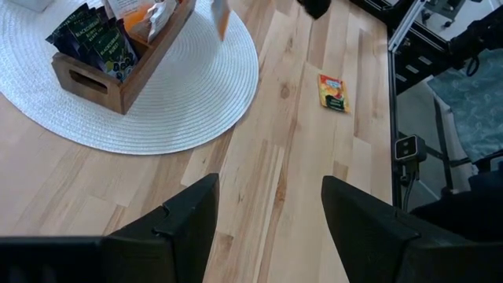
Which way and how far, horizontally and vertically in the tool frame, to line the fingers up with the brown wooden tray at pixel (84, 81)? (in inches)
The alignment correction needed for the brown wooden tray at pixel (84, 81) in gripper coordinates is 8 in left and 1 in up.
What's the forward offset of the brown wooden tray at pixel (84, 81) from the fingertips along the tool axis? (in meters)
It's 0.20 m.
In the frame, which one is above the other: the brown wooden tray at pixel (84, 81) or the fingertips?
The brown wooden tray at pixel (84, 81) appears above the fingertips in the frame.
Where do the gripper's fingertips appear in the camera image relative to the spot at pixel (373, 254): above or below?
The gripper's fingertips appear above the spot at pixel (373, 254) in the camera image.
